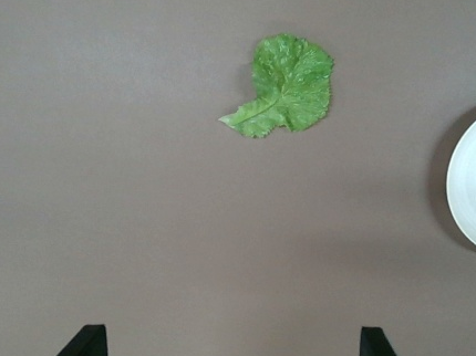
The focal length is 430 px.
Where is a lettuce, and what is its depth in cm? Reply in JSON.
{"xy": [292, 69], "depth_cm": 57.7}
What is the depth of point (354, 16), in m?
0.570
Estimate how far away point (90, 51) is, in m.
0.591
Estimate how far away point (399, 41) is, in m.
0.573
